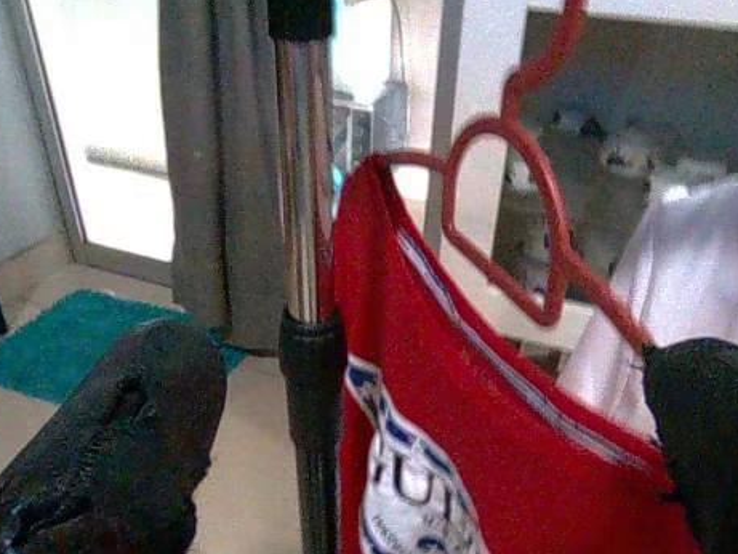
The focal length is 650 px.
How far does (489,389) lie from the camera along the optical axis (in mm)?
235

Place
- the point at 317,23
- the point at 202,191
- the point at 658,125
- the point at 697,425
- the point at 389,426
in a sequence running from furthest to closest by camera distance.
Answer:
the point at 202,191, the point at 658,125, the point at 389,426, the point at 317,23, the point at 697,425

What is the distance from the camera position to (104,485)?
66 millimetres

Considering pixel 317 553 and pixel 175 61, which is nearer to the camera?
pixel 317 553

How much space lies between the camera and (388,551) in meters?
0.364

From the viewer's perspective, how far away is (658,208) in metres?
0.297

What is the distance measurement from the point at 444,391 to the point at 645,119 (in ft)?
2.227

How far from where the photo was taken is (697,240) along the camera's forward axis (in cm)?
27.3

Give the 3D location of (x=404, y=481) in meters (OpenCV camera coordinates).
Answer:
(0.019, 0.107, 0.333)

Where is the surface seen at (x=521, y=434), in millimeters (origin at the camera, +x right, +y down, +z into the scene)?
(53, 55, 221)

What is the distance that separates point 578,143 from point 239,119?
540 mm

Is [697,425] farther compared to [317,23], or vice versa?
[317,23]

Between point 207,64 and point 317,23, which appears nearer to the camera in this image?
point 317,23

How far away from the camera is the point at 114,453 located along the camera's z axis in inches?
2.70

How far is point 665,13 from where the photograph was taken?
21.81 inches

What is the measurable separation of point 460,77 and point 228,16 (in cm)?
50.6

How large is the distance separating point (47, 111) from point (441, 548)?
1.501m

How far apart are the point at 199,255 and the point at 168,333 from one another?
1146mm

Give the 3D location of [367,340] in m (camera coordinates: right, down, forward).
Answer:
(0.000, 0.032, 0.325)

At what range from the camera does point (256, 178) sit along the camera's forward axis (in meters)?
1.101

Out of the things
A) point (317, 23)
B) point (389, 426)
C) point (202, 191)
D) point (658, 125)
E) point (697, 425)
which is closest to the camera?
point (697, 425)

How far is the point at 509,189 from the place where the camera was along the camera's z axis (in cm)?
72.5

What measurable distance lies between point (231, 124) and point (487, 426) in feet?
3.051
